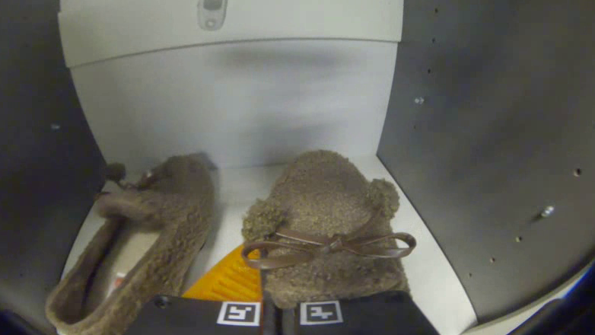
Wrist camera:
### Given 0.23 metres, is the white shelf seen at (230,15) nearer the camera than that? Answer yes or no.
Yes

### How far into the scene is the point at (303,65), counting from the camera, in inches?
Approx. 8.0 inches

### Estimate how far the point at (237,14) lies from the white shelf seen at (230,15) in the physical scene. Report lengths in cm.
Approx. 0.6 centimetres

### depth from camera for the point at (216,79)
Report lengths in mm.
Approx. 201 millimetres

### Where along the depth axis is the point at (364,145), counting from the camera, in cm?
Approx. 28.3 centimetres

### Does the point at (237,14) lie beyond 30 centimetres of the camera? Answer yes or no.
No

